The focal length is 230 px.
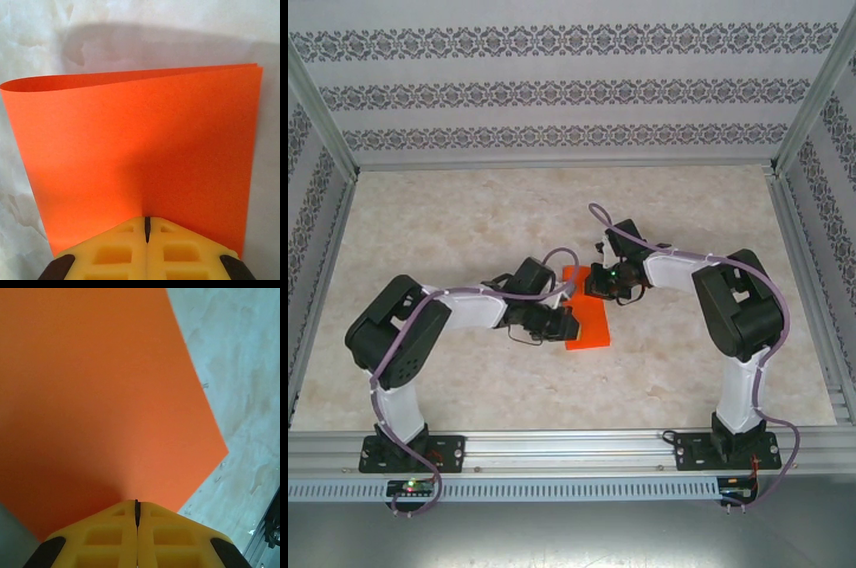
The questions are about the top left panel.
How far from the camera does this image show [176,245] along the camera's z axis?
0.071 m

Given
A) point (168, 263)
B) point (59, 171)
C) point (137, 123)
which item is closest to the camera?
point (168, 263)

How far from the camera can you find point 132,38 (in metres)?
0.083

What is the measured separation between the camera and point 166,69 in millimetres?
77

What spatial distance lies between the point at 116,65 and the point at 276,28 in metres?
0.054

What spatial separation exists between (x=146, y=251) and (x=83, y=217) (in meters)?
0.049

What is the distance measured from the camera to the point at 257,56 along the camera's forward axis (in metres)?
0.062

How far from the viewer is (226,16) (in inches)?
2.54

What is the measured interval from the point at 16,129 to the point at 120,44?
61mm

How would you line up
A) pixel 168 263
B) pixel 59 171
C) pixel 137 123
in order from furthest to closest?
pixel 59 171, pixel 137 123, pixel 168 263

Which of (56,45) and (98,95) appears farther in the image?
(56,45)

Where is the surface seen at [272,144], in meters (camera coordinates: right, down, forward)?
(0.037, 0.001, 0.064)

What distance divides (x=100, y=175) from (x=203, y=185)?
0.133ft

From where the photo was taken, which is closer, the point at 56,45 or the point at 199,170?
the point at 199,170

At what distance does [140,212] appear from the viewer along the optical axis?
3.63 inches

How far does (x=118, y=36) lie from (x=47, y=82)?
0.133ft

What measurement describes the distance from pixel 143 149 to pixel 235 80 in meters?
0.038

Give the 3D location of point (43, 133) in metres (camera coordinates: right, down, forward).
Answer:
(-0.041, -0.003, 0.099)

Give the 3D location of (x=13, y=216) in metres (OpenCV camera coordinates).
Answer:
(-0.091, 0.055, 0.166)

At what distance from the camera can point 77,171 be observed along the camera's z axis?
0.098 metres

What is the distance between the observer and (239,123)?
0.066 meters

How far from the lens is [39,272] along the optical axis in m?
0.160
